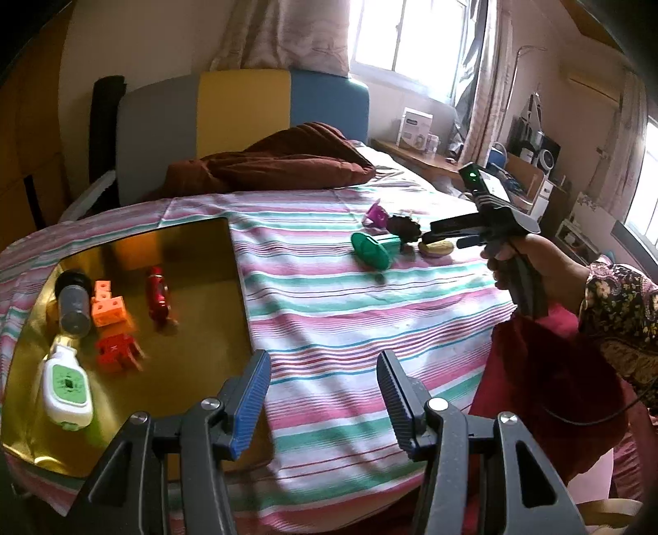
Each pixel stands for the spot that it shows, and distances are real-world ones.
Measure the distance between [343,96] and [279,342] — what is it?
1105 mm

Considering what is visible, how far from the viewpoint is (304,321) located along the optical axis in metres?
0.246

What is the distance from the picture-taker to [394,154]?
1.123 meters

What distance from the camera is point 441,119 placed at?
132.1 cm

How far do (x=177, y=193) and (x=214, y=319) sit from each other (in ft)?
1.226

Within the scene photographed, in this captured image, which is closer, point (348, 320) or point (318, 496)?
point (318, 496)

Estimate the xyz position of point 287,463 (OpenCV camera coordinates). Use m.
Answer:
(-0.026, 0.126, 0.150)

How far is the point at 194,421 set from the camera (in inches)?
2.54

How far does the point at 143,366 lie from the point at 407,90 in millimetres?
1769

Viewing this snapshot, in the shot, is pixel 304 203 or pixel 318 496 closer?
pixel 318 496

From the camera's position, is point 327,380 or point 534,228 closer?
point 327,380

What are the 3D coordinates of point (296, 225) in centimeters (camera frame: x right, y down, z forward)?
(-4.5, -10.0, 40.3)

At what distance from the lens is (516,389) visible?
20.2 centimetres

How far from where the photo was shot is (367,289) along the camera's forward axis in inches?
12.08

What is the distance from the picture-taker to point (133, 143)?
0.670m

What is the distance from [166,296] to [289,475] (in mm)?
214

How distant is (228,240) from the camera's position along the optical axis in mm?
300

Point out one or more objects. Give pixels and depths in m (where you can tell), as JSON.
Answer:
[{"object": "brown blanket", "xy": [279, 159], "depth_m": 0.524}, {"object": "gold tray", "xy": [205, 313], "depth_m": 0.244}, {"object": "red capsule", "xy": [158, 294], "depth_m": 0.224}, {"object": "grey canister", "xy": [75, 304]}, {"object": "bed", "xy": [370, 296], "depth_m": 0.298}]
